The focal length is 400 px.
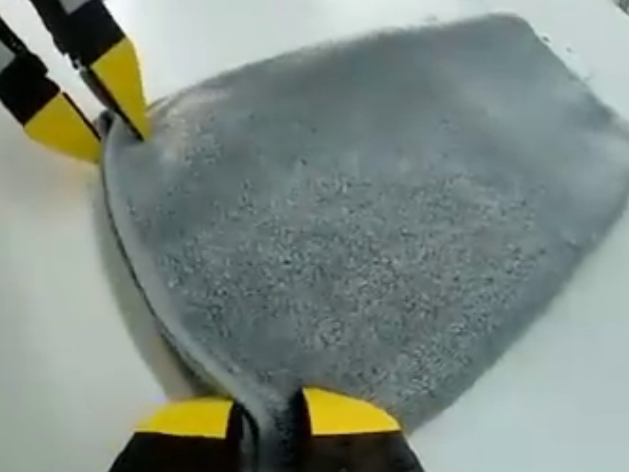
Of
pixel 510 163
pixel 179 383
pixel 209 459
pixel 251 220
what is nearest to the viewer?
pixel 209 459

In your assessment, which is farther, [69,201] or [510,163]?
[510,163]

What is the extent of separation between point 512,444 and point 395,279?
0.084 meters

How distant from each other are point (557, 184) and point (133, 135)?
211 mm

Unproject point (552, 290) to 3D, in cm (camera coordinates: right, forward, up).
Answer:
(10.8, 15.7, -2.6)

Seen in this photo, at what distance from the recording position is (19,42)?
11.1cm

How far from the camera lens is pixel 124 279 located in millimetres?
134

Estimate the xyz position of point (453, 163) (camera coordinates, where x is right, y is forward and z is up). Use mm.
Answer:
(65, 174, 32)

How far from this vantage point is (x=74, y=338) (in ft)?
0.395

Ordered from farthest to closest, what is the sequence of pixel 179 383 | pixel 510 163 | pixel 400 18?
pixel 400 18, pixel 510 163, pixel 179 383

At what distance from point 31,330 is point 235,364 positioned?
0.259 feet

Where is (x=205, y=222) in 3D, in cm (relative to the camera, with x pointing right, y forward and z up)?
(-3.9, 14.0, 0.5)

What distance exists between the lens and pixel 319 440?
0.085m

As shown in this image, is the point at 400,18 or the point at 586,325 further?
the point at 400,18

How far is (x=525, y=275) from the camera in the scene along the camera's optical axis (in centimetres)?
15.2

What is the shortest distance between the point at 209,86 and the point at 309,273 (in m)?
0.106

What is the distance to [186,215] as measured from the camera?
0.461 feet

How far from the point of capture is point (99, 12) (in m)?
0.125

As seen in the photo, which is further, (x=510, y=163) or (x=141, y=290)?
(x=510, y=163)

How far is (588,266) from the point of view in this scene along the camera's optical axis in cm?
17.7

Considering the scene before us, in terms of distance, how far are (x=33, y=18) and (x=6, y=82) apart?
0.183 meters

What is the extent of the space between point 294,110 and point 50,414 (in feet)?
0.524

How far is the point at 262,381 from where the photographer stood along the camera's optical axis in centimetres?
11.6
